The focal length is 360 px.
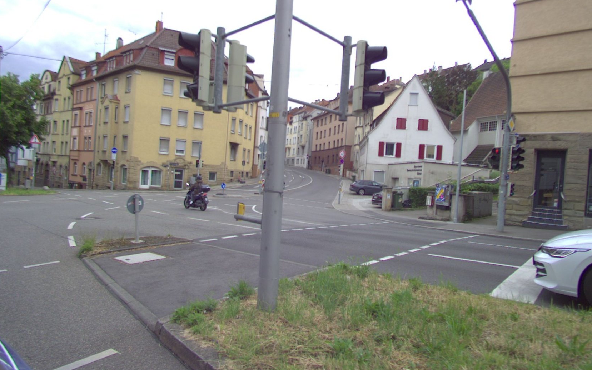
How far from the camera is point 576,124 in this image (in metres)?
13.8

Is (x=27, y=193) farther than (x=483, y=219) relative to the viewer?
Yes

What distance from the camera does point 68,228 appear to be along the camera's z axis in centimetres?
920

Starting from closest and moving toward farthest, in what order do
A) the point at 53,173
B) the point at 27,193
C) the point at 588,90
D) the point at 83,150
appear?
the point at 588,90 → the point at 27,193 → the point at 83,150 → the point at 53,173

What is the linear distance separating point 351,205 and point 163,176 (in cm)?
2301

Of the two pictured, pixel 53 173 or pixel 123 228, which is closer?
pixel 123 228

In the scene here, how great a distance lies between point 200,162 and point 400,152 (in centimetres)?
2259

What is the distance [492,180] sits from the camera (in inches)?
1224

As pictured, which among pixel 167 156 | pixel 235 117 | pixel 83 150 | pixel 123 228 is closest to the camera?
pixel 123 228

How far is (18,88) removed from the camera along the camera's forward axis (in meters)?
30.0

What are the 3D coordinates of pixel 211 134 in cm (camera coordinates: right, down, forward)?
(-983, -565, 4106)

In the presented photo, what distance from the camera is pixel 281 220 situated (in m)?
12.8

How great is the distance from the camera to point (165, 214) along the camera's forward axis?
1323cm

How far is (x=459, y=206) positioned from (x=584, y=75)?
675 centimetres

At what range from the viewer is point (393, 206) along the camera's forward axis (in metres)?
23.6

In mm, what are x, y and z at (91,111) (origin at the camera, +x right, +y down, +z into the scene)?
(-26388, -9287, 45396)

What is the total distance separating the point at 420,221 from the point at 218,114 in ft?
101

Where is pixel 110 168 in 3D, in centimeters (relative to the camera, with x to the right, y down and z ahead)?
(-2209, -189, 4211)

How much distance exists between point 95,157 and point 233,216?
125 ft

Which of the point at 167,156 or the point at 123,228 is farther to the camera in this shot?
the point at 167,156

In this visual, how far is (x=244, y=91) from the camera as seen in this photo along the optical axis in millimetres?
4105

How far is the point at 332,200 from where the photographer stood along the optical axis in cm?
3070

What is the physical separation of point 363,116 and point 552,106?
153 feet
